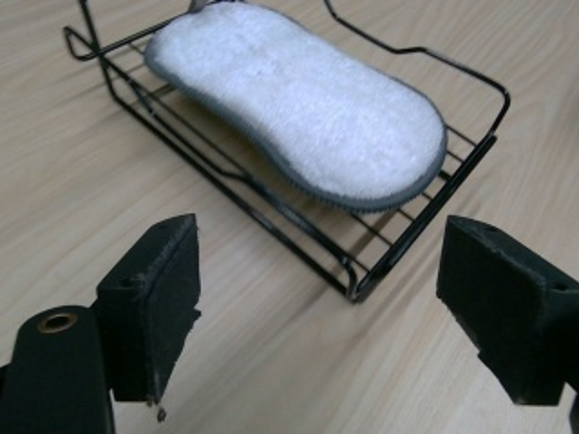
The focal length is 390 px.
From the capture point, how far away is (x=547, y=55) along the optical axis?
34.3 centimetres

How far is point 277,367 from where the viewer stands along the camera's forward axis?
17.0cm

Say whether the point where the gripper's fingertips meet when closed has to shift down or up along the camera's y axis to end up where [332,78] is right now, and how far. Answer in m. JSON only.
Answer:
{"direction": "up", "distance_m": 0.077}

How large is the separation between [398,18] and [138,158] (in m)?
0.261

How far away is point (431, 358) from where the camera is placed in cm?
18.2

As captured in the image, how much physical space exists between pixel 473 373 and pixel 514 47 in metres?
0.296

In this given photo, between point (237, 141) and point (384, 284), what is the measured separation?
0.120m

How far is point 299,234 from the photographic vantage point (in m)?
0.208

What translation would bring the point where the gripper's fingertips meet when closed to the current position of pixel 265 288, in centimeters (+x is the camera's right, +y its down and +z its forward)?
(-2.1, 2.8, 7.7)

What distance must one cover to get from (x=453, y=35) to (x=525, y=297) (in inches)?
13.19

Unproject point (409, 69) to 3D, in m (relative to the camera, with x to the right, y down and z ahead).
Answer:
(0.093, -0.115, 0.304)

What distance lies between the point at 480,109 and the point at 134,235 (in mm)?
253

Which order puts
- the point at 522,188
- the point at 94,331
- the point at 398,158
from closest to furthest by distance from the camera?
the point at 94,331 < the point at 398,158 < the point at 522,188

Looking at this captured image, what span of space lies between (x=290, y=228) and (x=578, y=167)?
0.209m

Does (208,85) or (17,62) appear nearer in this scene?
(208,85)

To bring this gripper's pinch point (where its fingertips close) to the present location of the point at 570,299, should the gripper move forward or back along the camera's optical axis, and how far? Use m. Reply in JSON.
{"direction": "back", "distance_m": 0.046}

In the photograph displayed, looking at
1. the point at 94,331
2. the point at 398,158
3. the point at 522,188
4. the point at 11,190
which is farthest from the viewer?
the point at 522,188

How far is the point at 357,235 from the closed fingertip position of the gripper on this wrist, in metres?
0.104

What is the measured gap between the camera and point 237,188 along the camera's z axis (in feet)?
0.719

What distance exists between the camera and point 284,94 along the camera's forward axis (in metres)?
0.188

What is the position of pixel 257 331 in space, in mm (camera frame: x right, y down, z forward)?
(-14, 52, 178)

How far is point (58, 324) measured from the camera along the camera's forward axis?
2.62 inches

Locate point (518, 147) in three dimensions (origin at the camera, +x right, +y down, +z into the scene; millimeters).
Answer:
(158, -48, 271)

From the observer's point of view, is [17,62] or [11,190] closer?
[11,190]

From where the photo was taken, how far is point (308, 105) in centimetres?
18.6

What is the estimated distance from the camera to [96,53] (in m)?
0.216
